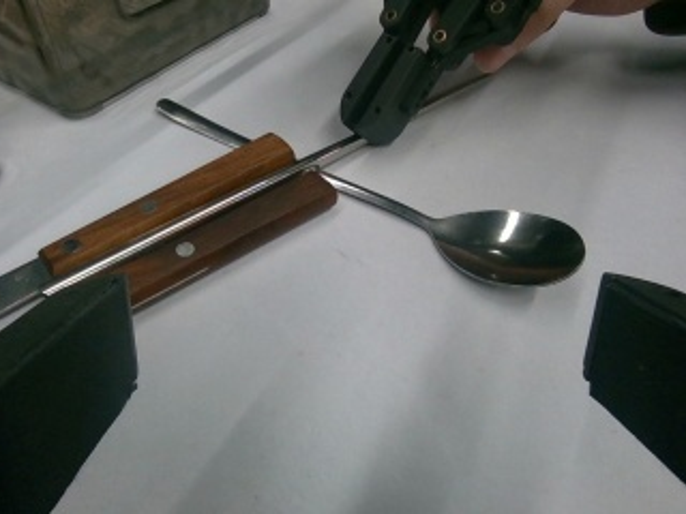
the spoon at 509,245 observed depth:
168 mm
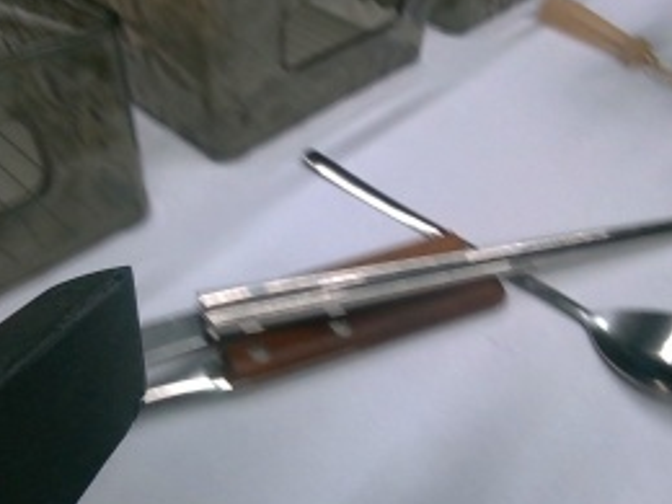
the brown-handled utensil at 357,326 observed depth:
178 mm
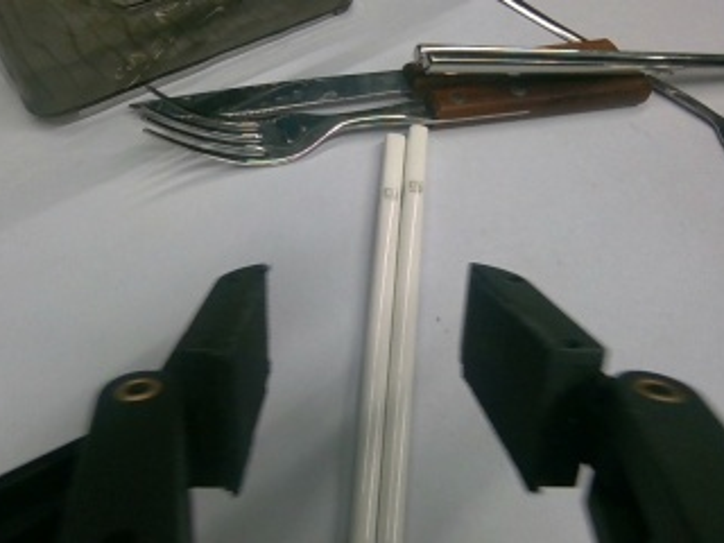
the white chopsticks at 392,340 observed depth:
147 mm
